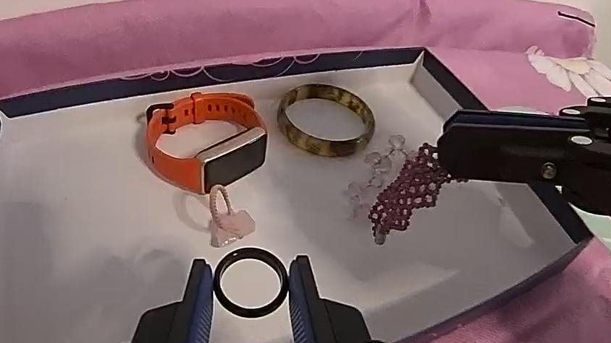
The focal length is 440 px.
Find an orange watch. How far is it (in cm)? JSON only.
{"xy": [233, 157], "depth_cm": 22.4}
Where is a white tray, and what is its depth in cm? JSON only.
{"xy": [81, 239], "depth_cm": 20.2}
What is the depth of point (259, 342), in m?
0.17
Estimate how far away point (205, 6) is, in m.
0.31
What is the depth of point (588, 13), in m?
0.47
